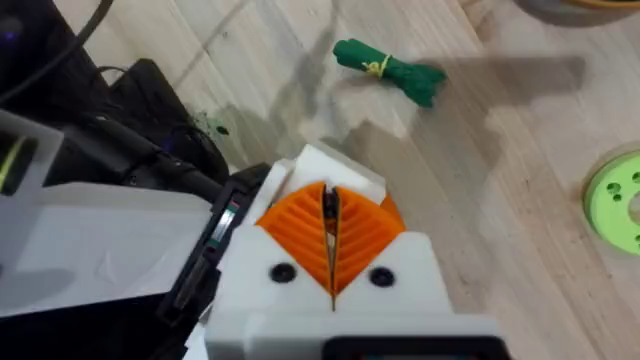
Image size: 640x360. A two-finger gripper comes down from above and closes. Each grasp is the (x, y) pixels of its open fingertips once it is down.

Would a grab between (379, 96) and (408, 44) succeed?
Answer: Yes

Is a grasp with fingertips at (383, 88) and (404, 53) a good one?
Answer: Yes

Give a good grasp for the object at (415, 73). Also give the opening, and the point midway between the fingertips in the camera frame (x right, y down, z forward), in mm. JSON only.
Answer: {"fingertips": [[377, 90], [400, 46]], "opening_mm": 44, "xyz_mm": [59, -98, 338]}

